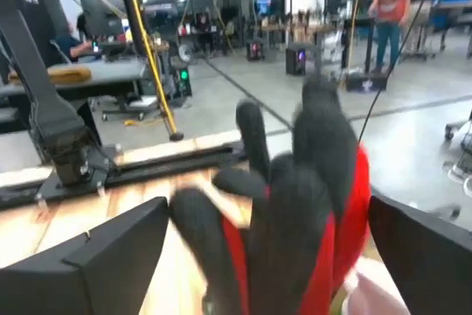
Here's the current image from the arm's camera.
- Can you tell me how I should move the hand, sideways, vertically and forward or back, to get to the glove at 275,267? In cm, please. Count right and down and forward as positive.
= 0.2, 1.9, -1.2
